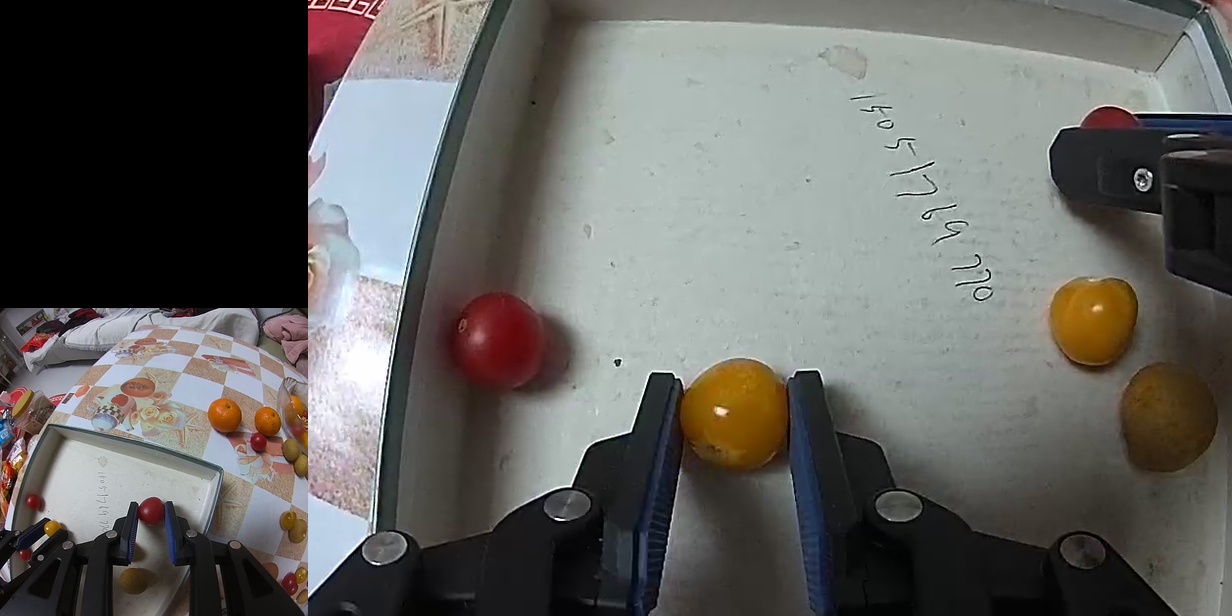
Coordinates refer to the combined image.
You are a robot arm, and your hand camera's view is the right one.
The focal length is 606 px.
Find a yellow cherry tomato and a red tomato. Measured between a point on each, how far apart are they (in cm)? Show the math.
Yellow cherry tomato: pixel (733, 414), depth ≈ 11.0 cm
Red tomato: pixel (498, 340), depth ≈ 11.9 cm
Gap across the image ≈ 5.1 cm
Depth gap = 11.9 - 11.0 = 0.9 cm
Total distance = √(gap across the image² + depth gap²) = √(5.1² + 0.9²) = 5.2 cm
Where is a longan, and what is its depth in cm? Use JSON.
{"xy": [1169, 416], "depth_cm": 10.8}
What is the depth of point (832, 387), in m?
0.132
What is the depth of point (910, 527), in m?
0.071
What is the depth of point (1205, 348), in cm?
13.3
